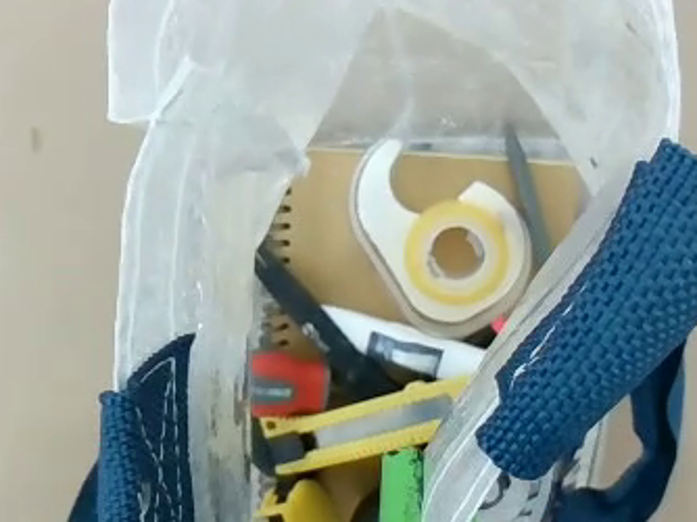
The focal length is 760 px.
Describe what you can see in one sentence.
An open, see-through bag with blue woven handles holds a tape dispenser, a spiral notebook, a yellow utility knife and other small stationery items.
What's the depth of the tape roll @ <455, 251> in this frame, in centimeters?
32.7 centimeters
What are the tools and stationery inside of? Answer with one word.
Bag
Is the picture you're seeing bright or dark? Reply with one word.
Bright
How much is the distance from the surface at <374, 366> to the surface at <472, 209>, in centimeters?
7.8 centimeters
